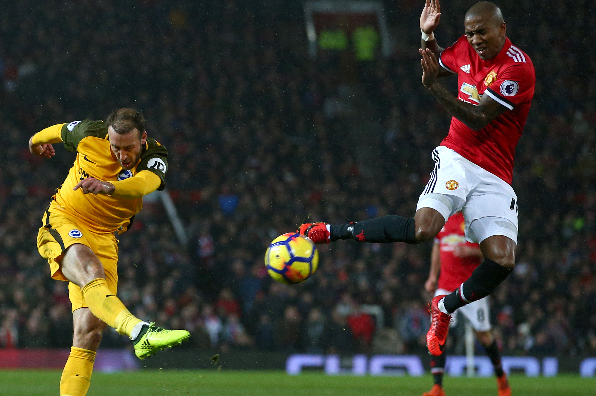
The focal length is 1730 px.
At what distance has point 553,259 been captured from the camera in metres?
37.2

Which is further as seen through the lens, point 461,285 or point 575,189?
point 575,189

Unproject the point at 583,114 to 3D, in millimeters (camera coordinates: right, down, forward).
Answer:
(7636, -2233, 46401)

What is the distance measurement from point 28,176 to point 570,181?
13274 millimetres

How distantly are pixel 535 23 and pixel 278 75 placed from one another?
7.65 m

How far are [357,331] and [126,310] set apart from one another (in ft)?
78.5

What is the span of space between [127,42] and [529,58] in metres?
40.3

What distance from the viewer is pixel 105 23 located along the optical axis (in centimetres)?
5262

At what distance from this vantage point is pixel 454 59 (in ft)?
43.8

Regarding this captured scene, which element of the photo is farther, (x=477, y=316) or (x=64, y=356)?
(x=64, y=356)

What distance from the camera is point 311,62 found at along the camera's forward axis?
51800 mm

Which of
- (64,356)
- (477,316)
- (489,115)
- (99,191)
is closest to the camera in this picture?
(99,191)

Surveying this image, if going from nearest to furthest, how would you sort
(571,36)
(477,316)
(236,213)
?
(477,316)
(236,213)
(571,36)

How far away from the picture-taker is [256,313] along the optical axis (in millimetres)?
35316

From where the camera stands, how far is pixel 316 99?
49417 mm

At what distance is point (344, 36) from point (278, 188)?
41.8ft

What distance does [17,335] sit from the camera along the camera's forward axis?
112ft

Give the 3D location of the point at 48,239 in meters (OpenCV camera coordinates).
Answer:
(-1.67, 0.28, 11.53)

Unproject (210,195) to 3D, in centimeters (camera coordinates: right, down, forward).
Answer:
(-212, -5, 4216)

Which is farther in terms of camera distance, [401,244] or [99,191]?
[401,244]

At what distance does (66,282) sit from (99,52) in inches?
599

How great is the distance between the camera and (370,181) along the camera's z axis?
144ft

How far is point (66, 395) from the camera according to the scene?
36.3 ft
